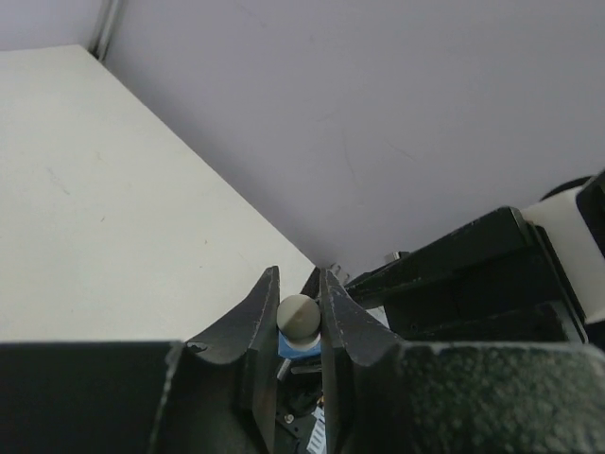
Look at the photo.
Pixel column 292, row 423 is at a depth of 57.9 cm.
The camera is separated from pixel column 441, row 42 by 58.3 cm.
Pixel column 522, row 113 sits 58.8 cm from the camera.
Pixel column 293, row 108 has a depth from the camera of 73.1 cm.
